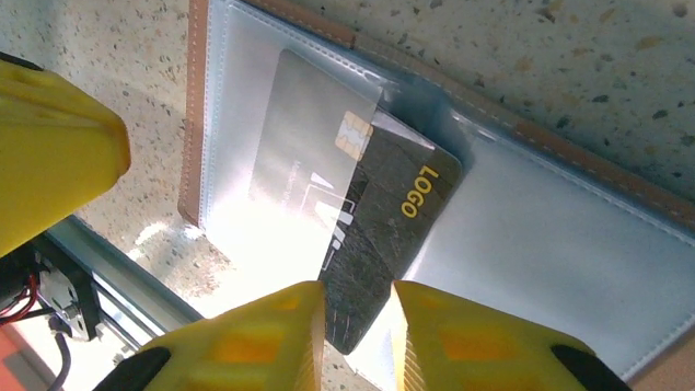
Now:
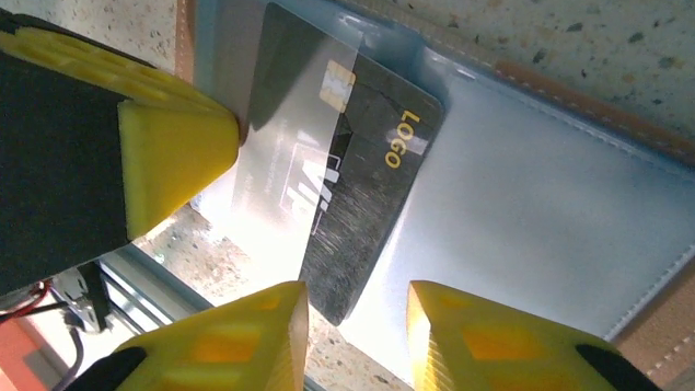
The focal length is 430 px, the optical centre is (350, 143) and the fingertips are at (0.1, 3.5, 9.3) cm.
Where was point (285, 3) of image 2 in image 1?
[300, 50]
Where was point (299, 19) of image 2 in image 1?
[314, 67]
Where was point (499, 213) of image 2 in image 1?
[517, 267]
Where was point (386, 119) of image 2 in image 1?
[404, 172]
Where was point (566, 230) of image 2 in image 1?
[582, 288]
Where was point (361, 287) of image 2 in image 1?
[371, 321]
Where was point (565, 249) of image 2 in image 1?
[580, 305]
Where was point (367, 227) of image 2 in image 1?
[380, 268]
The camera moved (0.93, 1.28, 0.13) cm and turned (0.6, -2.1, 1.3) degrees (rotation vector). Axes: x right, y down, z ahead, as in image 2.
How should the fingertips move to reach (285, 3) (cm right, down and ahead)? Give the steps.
In image 1: (300, 50)
Lens distortion: small
With the camera's turn undone = (300, 50) rotated by (-0.6, 2.1, -1.3) degrees = (314, 56)
Disparity in y = 56 - 3 = 53 px
Pixels from centre = 56 - 143 = -87 px
Depth = (focal length * move down - pixels from centre * move ahead) / disparity = (430 * 1.28 - (-87) * 0.13) / 53 = (550.4 - (-11.31)) / 53 = 561.71 / 53 = 10.6 cm
Right of the camera = (x - centre x) * depth / focal length = (285 - 350) * 10.6 / 430 = -1.6 cm
Down from the camera = (y - centre y) * depth / focal length = (3 - 143) * 10.6 / 430 = -3.5 cm
From the fingertips = (right, down, depth) - fingertips = (-1.6, -3.5, 10.6) - (0.1, 3.5, 9.3) = (-1.7, -7.0, 1.3) cm
Between the fingers? no
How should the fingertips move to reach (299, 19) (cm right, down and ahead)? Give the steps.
In image 1: (314, 67)
Lens distortion: small
With the camera's turn undone = (314, 67) rotated by (-0.6, 2.1, -1.3) degrees = (328, 72)
Disparity in y = 72 - 19 = 53 px
Pixels from centre = 72 - 143 = -71 px
Depth = (focal length * move down - pixels from centre * move ahead) / disparity = (430 * 1.28 - (-71) * 0.13) / 53 = (550.4 - (-9.23)) / 53 = 559.63 / 53 = 10.6 cm
Right of the camera = (x - centre x) * depth / focal length = (299 - 350) * 10.6 / 430 = -1.3 cm
Down from the camera = (y - centre y) * depth / focal length = (19 - 143) * 10.6 / 430 = -3.1 cm
From the fingertips = (right, down, depth) - fingertips = (-1.3, -3.1, 10.6) - (0.1, 3.5, 9.3) = (-1.4, -6.6, 1.3) cm
Between the fingers? no
